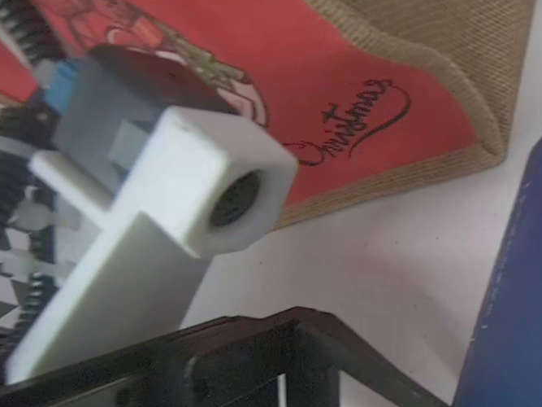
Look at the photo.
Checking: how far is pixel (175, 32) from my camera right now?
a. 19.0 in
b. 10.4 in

b.

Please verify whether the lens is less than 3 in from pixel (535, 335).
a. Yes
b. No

b.

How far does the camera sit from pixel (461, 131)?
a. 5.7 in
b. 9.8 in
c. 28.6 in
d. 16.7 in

b.

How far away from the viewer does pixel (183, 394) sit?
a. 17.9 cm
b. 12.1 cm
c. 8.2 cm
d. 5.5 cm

a.

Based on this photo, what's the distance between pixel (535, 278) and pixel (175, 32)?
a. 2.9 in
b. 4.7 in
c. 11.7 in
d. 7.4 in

d.

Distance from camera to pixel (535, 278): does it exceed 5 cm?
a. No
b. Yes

b.

